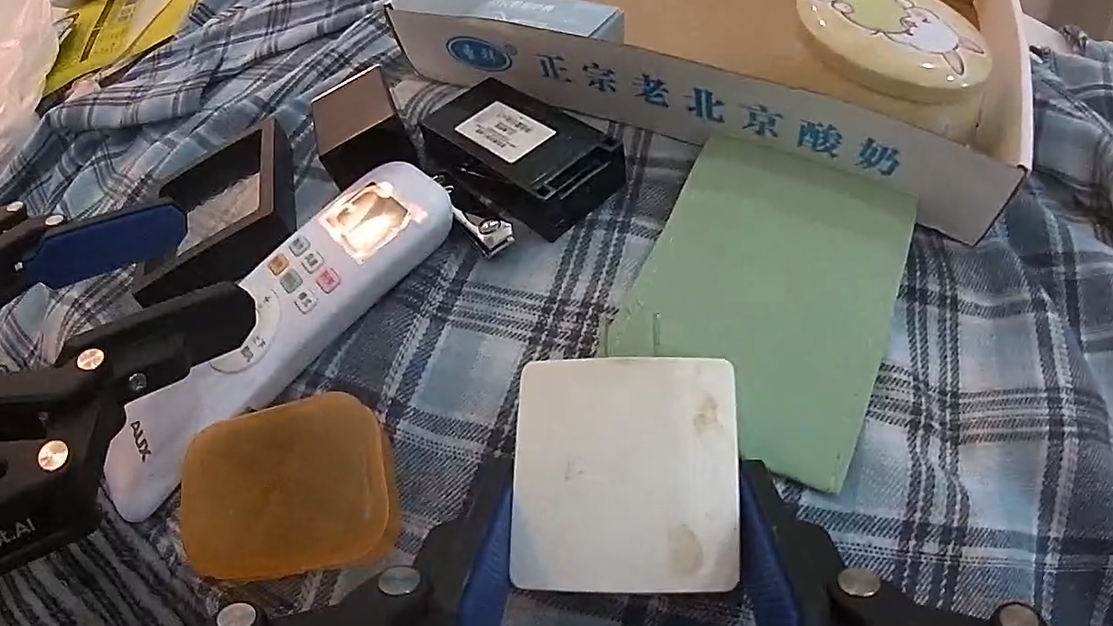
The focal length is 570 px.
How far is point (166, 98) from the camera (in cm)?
23.4
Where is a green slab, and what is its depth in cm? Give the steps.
Position in the image: (770, 304)
Edge pixels: (641, 267), (887, 347)
Size in pixels = sqrt((887 - 641)^2 + (347 - 267)^2) = 259 px
Physical size ≈ 7.1 cm
Distance = focal length * physical size / size in pixels = 570 * 7.1 / 259 = 15.6 cm
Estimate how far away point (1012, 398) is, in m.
0.127
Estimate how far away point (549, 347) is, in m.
0.151
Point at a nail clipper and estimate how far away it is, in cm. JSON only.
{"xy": [485, 233], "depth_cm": 15.9}
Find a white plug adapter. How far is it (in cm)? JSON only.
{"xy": [628, 474], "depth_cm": 10.9}
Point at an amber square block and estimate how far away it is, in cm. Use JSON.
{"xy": [292, 497], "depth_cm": 11.2}
